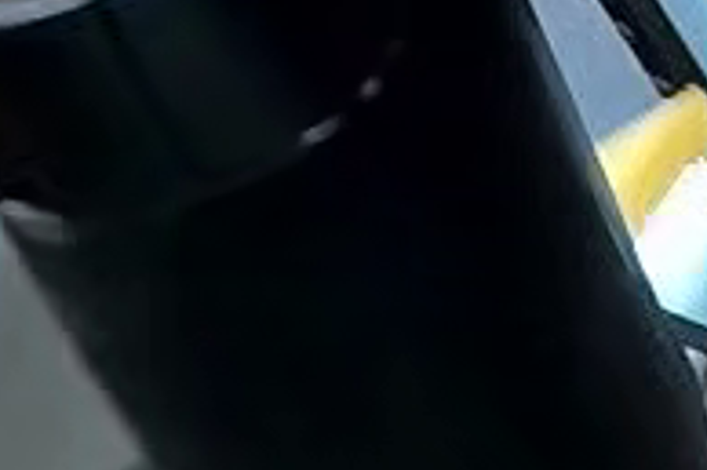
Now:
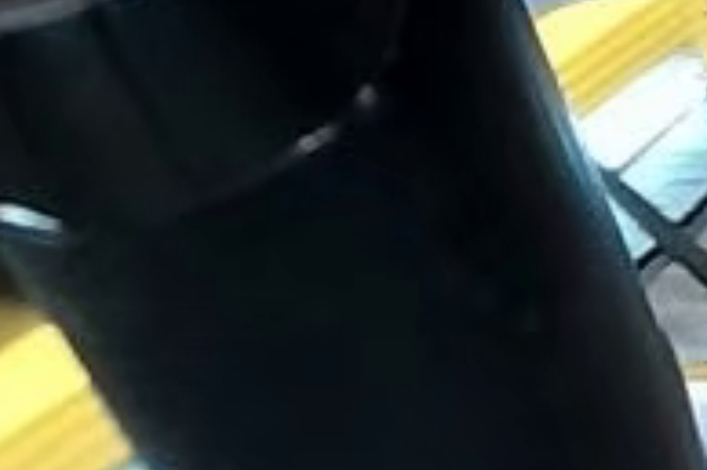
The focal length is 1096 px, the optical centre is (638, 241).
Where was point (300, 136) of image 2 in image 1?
on the gripper
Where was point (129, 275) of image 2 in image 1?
on the gripper
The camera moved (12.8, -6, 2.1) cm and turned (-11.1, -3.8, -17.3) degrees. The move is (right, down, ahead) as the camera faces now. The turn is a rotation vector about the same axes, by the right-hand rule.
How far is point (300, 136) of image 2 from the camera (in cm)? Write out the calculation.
Same point in image 1: it moves with the camera, so can't triangulate
Depth by eye ≈ 5.7 cm
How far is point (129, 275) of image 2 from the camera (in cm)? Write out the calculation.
Same point in image 1: it moves with the camera, so can't triangulate
Depth by eye ≈ 6.0 cm
